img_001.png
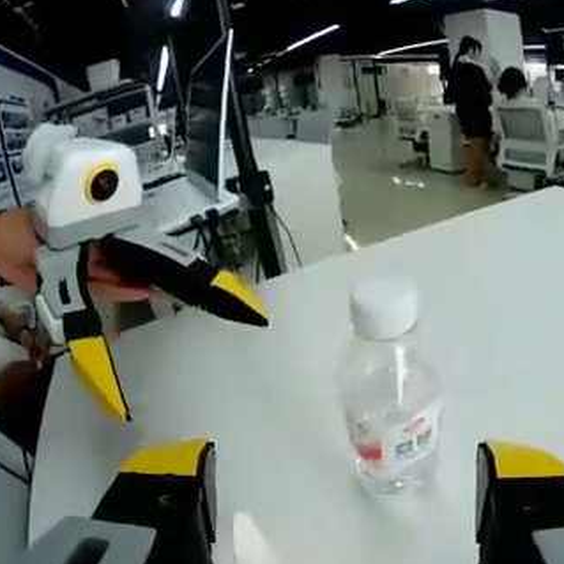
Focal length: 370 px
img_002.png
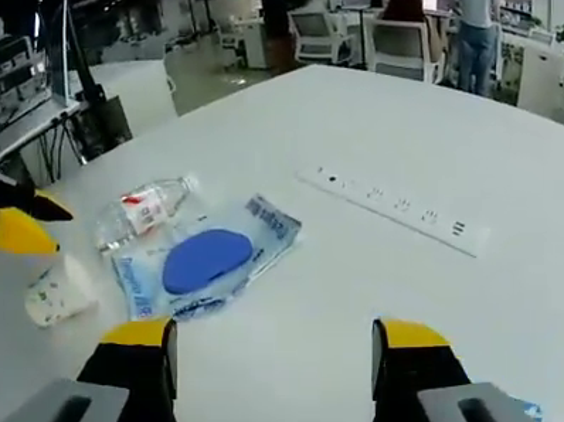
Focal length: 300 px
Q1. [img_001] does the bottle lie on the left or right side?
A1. Right.

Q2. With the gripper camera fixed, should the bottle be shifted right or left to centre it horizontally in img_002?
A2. Right.

